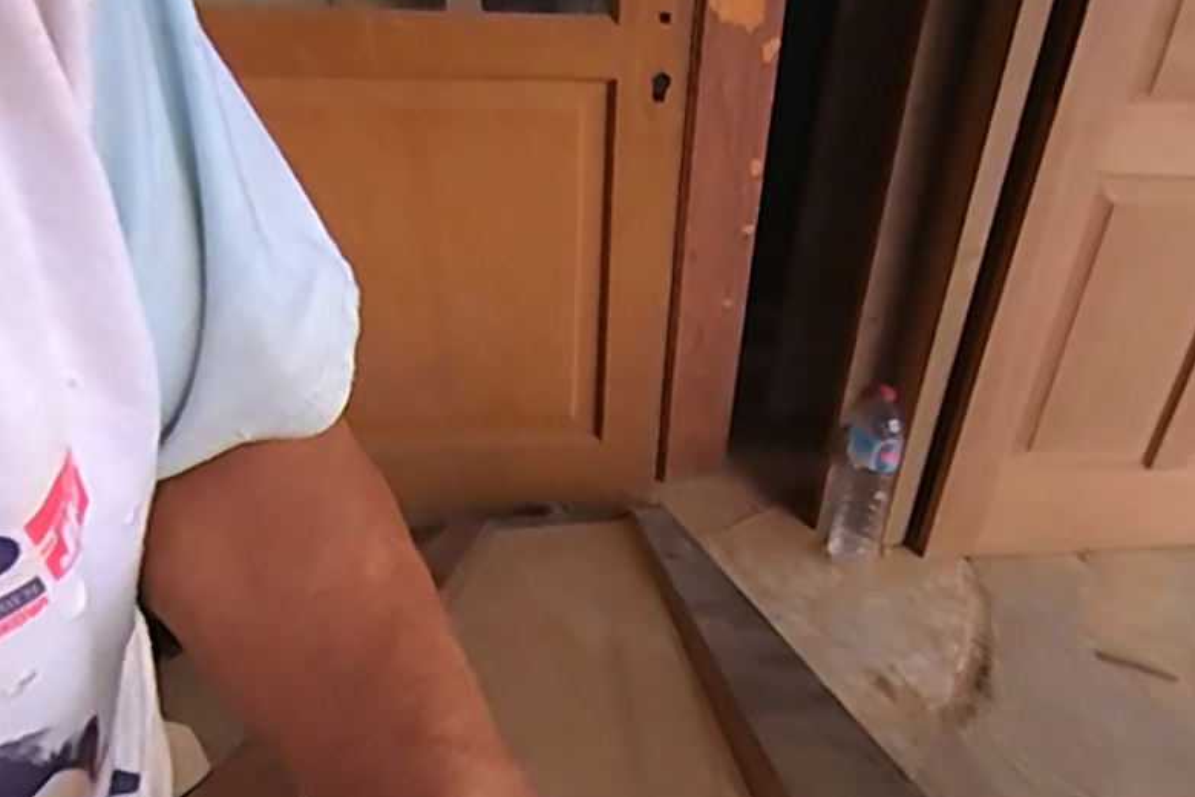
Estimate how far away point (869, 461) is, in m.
1.581
